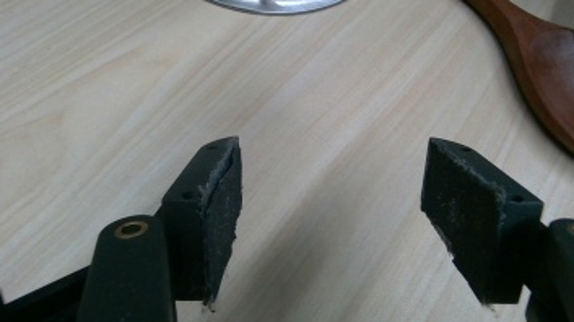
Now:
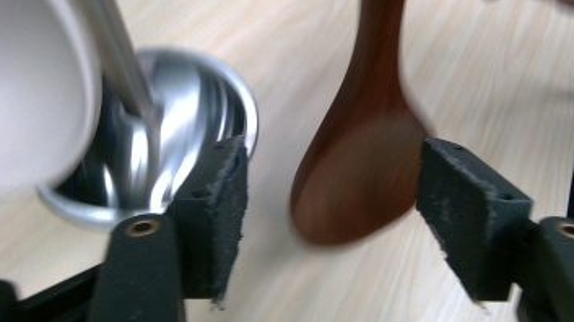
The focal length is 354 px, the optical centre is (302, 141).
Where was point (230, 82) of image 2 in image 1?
out of view
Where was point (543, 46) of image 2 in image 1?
out of view
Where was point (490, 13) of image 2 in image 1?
out of view
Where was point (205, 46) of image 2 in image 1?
out of view
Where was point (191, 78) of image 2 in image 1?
out of view
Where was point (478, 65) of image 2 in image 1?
out of view
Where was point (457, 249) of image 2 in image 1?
on the gripper
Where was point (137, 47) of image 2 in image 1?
out of view
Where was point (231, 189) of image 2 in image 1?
on the gripper
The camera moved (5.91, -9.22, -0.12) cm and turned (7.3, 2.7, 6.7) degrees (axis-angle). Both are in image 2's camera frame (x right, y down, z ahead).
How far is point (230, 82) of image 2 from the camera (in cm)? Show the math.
In image 1: out of view, so can't triangulate
Depth by eye ≈ 26.9 cm
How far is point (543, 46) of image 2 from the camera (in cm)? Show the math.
In image 1: out of view, so can't triangulate
Depth by eye ≈ 33.3 cm
